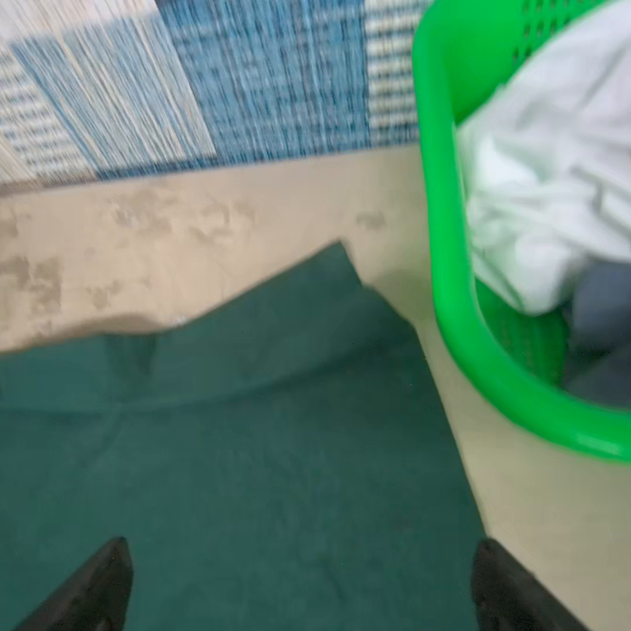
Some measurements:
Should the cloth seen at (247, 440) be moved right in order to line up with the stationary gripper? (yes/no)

yes

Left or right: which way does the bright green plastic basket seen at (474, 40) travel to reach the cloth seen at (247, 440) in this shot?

left

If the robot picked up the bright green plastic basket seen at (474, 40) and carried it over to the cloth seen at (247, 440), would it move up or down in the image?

down

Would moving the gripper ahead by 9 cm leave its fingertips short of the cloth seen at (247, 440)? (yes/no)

yes

